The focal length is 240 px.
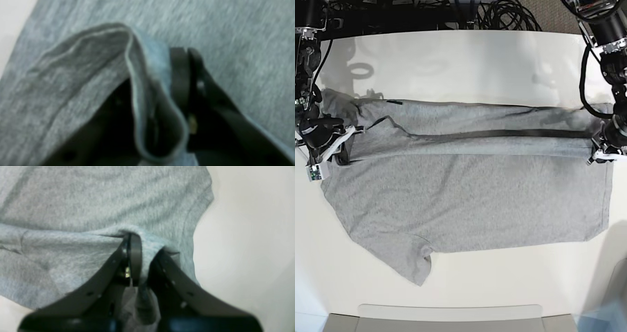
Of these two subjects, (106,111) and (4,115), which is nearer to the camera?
(106,111)

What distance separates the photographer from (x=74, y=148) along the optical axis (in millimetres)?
69

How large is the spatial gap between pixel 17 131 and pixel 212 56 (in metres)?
0.139

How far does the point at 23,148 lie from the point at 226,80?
147mm

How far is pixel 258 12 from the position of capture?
197mm

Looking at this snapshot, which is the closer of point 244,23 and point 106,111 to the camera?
point 106,111

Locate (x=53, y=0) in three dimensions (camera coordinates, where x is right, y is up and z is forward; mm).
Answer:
(-56, 50, 150)

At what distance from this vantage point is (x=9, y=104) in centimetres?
14.8

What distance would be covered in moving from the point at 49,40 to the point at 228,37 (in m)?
0.130

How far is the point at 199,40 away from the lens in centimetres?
18.0

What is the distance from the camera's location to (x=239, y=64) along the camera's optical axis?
193 mm

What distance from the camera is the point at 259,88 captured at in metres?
0.199

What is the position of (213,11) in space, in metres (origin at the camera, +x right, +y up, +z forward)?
(0.052, 0.056, 0.183)

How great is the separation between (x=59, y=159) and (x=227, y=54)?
0.157 meters

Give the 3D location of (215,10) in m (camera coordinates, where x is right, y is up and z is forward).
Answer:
(0.054, 0.057, 0.183)

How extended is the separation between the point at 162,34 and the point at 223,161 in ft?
0.371

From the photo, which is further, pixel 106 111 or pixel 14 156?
pixel 14 156

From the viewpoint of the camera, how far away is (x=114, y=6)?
161 mm

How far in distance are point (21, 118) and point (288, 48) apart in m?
0.216

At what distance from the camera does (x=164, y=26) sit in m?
0.171

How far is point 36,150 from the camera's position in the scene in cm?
15.1
